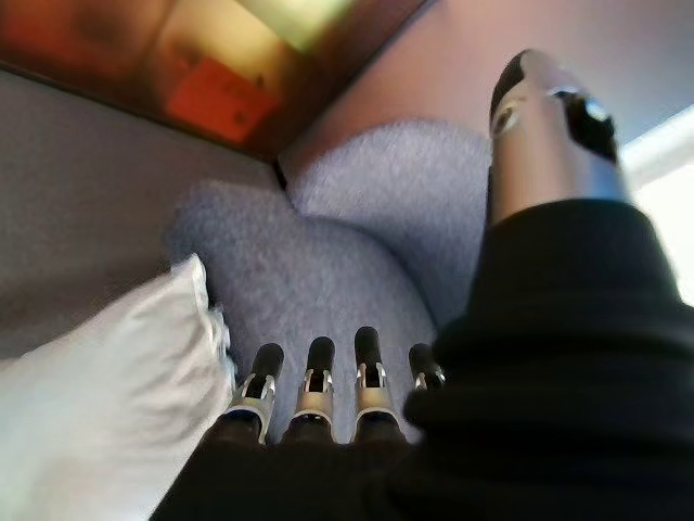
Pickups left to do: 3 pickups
[request] what depth is the point at 242,135 at
A rough figure will do.
[reply] Its depth is about 49 inches.
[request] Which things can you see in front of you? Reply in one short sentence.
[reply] I can see a white pillow-like item, rounded grey padded shapes, a glossy reddish-brown panel and my own black and silver fingers.
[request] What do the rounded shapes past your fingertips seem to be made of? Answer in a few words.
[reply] Soft grey felt-like fabric
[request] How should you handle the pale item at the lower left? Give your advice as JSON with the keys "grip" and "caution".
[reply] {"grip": "gently pinch a fold or corner of the fabric", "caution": "avoid snagging the frilly edge"}
[request] What's the camera's distance to the cushion at 99,403? A rough figure will do.
[reply] Roughly 15 inches.
[request] Report the point-to-point distance between the cushion at 99,403 and the point at 98,60. A rough figure will do.
[reply] Somewhere around 35 inches.
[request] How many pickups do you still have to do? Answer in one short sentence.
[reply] I still have 3 pickups to do.
